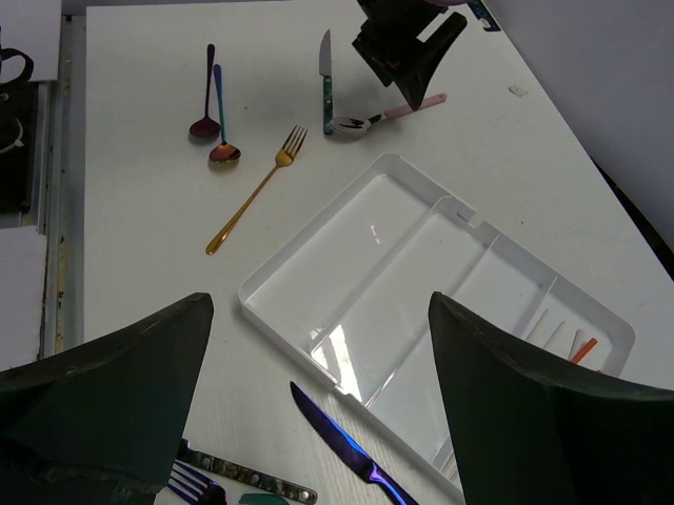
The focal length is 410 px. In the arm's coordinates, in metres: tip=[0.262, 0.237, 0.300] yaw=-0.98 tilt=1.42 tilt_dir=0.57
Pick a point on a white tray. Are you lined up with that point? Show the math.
White tray: at (340, 297)
Where the gripper would land if lowered vertically: (286, 425)
Error right in the picture: about 0.051 m
Error up in the picture: about 0.134 m
Picture right, in the arm's axes = (cos(yaw), sin(yaw)) = (cos(-0.98), sin(-0.98)) = (0.557, -0.830)
Picture up, in the arm's axes = (-sin(yaw), cos(yaw)) = (0.830, 0.557)
Move = error right * picture right + error up * picture up = 0.051 * (0.557, -0.830) + 0.134 * (0.830, 0.557) = (0.140, 0.032) m
Target = tip + move = (0.262, 0.237) + (0.140, 0.032) = (0.402, 0.269) m
Length of the move = sqrt(0.140^2 + 0.032^2) = 0.144 m
Lined up (within 0.02 m)? 0.144 >= 0.02, so no
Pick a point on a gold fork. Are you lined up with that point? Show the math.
Gold fork: at (293, 142)
Where the gripper would land if lowered vertically: (286, 425)
Error right in the picture: about -0.015 m
Error up in the picture: about 0.356 m
Picture right, in the arm's axes = (cos(yaw), sin(yaw)) = (cos(-0.98), sin(-0.98)) = (0.557, -0.830)
Picture up, in the arm's axes = (-sin(yaw), cos(yaw)) = (0.830, 0.557)
Move = error right * picture right + error up * picture up = -0.015 * (0.557, -0.830) + 0.356 * (0.830, 0.557) = (0.287, 0.211) m
Target = tip + move = (0.262, 0.237) + (0.287, 0.211) = (0.549, 0.448) m
Length of the move = sqrt(0.287^2 + 0.211^2) = 0.356 m
Lined up (within 0.02 m)? 0.356 >= 0.02, so no
